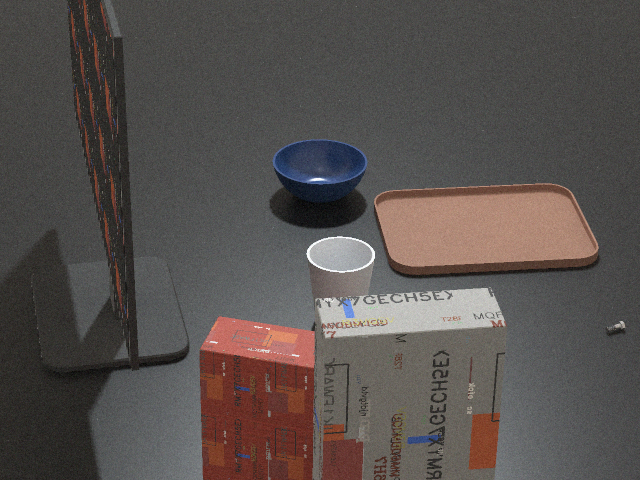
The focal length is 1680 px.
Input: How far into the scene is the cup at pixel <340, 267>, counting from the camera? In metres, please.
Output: Around 2.01 m.
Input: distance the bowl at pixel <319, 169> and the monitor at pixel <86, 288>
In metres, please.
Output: Around 0.42 m, point to point.
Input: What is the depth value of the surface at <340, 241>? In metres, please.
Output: I'd estimate 2.00 m.
